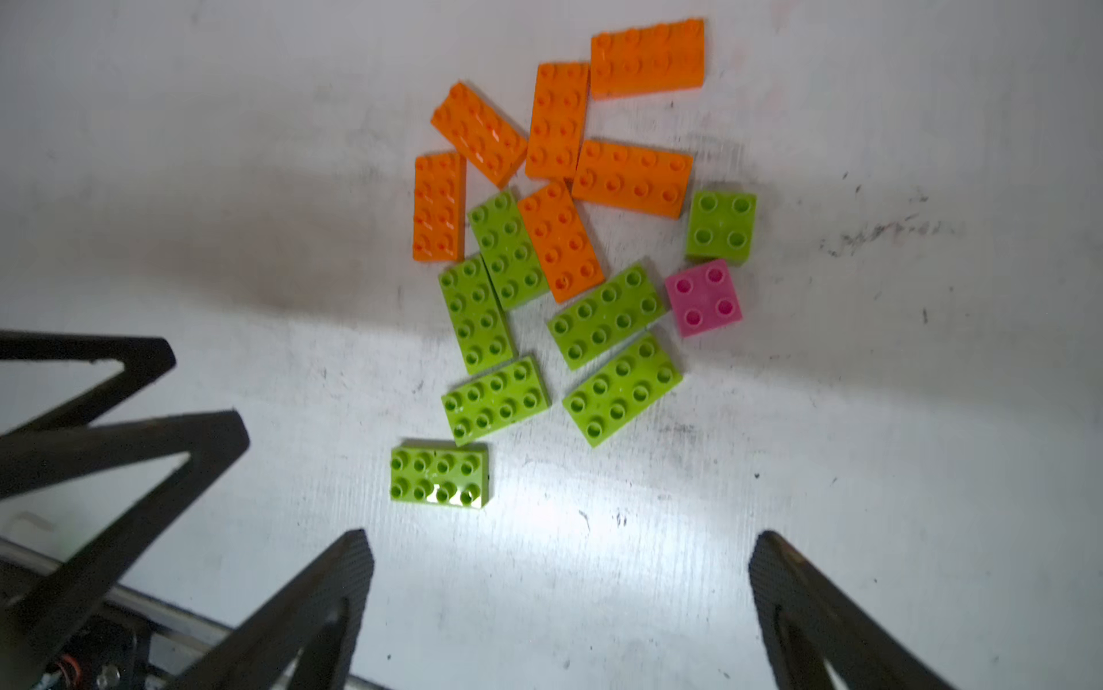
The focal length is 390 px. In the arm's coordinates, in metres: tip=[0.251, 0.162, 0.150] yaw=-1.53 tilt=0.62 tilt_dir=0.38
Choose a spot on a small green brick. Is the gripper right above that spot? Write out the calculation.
Small green brick: pixel (722, 225)
Where the gripper would land: (609, 459)
Error right in the image ≈ 0.063 m
Error up in the image ≈ 0.122 m
Image right, in the arm's axes = (cos(yaw), sin(yaw)) = (cos(-1.53), sin(-1.53)) = (0.041, -0.999)
Image up, in the arm's axes = (-sin(yaw), cos(yaw)) = (0.999, 0.041)
Move = error right * image right + error up * image up = 0.063 * (0.041, -0.999) + 0.122 * (0.999, 0.041) = (0.124, -0.058) m
Target = tip + move = (0.251, 0.162) + (0.124, -0.058) = (0.375, 0.104) m
Length of the move = sqrt(0.124^2 + (-0.058)^2) = 0.137 m
Lined up (within 0.02 m)? 0.137 >= 0.02, so no
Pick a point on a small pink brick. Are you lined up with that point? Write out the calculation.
Small pink brick: pixel (705, 296)
Where the gripper would land: (609, 459)
Error right in the image ≈ 0.054 m
Error up in the image ≈ 0.086 m
Image right, in the arm's axes = (cos(yaw), sin(yaw)) = (cos(-1.53), sin(-1.53)) = (0.041, -0.999)
Image up, in the arm's axes = (-sin(yaw), cos(yaw)) = (0.999, 0.041)
Move = error right * image right + error up * image up = 0.054 * (0.041, -0.999) + 0.086 * (0.999, 0.041) = (0.088, -0.050) m
Target = tip + move = (0.251, 0.162) + (0.088, -0.050) = (0.339, 0.112) m
Length of the move = sqrt(0.088^2 + (-0.050)^2) = 0.101 m
Lined up (within 0.02 m)? 0.101 >= 0.02, so no
